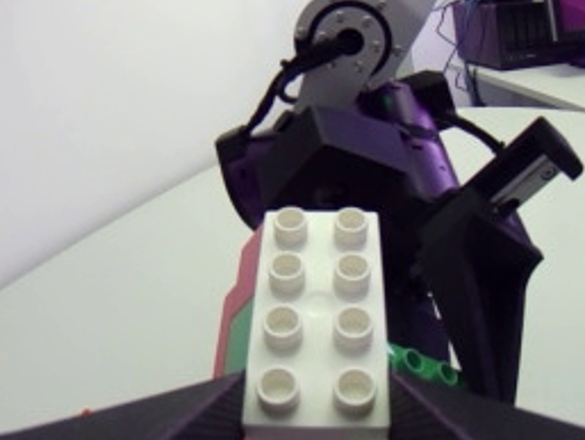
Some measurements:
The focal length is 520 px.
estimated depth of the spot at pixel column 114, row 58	78.7 centimeters
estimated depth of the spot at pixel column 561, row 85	110.4 centimeters
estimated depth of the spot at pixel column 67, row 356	47.3 centimeters
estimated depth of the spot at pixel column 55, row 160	73.1 centimeters
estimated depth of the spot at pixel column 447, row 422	6.7 centimeters
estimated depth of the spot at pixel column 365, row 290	12.5 centimeters
